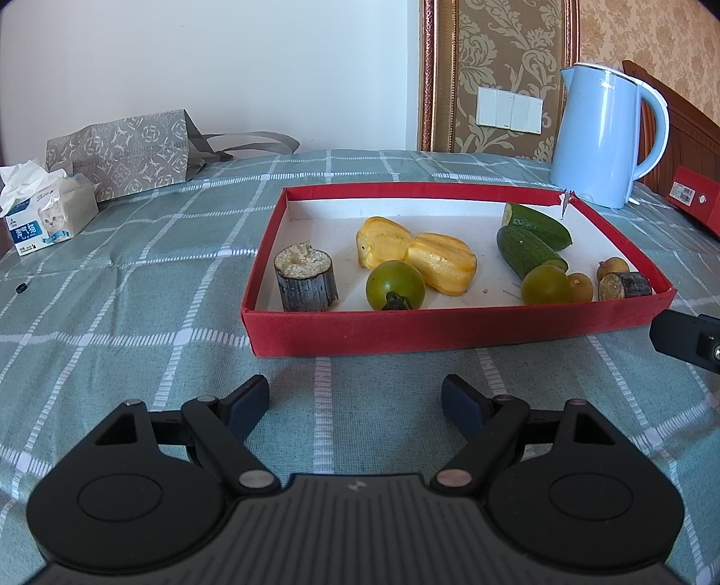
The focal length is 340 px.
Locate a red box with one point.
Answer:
(698, 198)

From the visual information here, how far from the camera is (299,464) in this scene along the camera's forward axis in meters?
0.130

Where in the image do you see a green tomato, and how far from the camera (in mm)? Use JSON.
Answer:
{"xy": [395, 285], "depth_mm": 187}

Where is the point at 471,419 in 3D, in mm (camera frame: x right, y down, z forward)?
(41, 42, 109)

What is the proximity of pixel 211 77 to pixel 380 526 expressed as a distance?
2.746 ft

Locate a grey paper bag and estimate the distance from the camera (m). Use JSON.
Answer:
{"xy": [126, 153], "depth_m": 0.397}

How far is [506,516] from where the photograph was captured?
1.75 inches

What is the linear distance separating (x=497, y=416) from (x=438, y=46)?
70.5cm

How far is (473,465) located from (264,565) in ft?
0.156

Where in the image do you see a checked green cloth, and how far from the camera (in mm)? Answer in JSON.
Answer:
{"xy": [135, 315], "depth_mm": 207}

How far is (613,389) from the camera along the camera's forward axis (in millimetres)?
154

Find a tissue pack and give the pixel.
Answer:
[47, 216]

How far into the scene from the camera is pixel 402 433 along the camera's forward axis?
0.471ft

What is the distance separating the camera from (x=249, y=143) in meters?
0.546

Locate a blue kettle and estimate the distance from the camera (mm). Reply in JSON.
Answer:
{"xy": [603, 135], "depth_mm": 370}

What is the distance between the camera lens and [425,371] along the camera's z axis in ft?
0.567

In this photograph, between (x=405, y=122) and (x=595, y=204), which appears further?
(x=405, y=122)

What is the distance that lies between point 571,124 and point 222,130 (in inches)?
28.27

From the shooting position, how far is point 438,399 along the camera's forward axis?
159 millimetres

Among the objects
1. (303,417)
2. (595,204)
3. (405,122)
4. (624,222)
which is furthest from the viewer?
(405,122)

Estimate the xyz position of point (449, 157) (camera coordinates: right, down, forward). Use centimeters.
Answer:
(17.0, -26.1, 56.1)

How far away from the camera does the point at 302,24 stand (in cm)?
54.4

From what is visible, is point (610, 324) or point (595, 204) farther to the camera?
point (595, 204)
